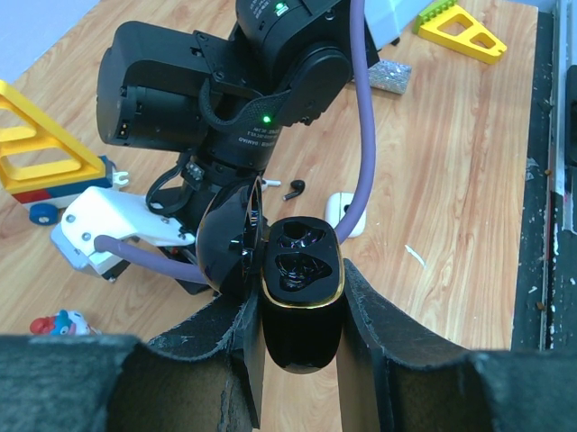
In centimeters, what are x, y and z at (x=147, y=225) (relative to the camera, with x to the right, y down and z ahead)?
(-9.4, 0.6, 26.6)

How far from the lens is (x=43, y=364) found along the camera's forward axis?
0.111 ft

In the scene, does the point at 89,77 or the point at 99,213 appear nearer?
the point at 99,213

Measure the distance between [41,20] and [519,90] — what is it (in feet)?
2.315

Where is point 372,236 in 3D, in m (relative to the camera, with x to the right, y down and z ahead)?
(0.096, 0.023, 0.439)

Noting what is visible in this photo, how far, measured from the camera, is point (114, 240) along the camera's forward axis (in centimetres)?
23.3

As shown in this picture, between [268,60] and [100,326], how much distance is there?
0.313 metres

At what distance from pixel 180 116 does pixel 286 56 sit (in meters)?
0.071

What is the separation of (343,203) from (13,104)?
0.316m

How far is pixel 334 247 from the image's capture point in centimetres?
11.5

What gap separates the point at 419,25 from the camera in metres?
0.611

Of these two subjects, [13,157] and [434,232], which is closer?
[434,232]

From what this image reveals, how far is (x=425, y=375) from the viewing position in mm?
44

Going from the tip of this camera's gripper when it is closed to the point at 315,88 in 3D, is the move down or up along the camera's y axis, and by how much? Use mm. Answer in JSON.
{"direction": "up", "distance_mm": 95}

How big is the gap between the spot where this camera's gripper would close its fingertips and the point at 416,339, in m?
0.075

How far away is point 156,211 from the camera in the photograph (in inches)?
11.43

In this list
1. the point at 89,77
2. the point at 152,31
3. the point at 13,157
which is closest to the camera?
the point at 152,31

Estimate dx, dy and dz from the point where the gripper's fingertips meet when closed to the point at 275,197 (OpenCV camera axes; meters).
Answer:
(-0.021, -0.041, 0.317)

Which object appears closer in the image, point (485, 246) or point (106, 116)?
point (106, 116)

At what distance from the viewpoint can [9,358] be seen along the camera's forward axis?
0.112ft

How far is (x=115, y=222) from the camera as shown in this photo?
0.250 metres

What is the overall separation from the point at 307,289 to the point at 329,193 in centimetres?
37.4

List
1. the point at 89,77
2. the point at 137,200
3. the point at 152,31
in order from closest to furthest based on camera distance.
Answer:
1. the point at 152,31
2. the point at 137,200
3. the point at 89,77

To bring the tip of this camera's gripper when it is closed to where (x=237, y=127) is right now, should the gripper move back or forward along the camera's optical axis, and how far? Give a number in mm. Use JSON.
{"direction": "forward", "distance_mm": 99}

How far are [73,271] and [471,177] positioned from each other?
474 millimetres

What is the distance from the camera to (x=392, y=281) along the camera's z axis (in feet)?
1.350

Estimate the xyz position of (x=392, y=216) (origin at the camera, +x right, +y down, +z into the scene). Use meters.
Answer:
(0.122, 0.001, 0.452)
